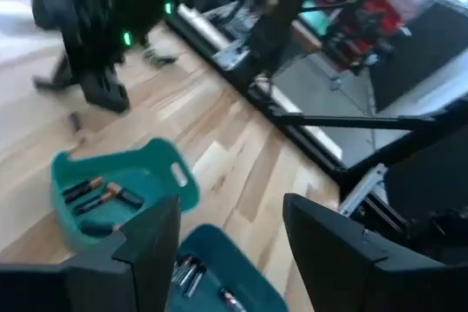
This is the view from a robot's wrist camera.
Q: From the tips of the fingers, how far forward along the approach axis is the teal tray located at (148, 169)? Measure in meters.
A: Still 0.256 meters.
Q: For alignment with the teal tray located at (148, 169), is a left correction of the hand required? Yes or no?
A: yes
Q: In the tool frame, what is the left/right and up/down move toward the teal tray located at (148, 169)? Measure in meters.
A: Shift 0.095 meters to the left and 0.088 meters down.
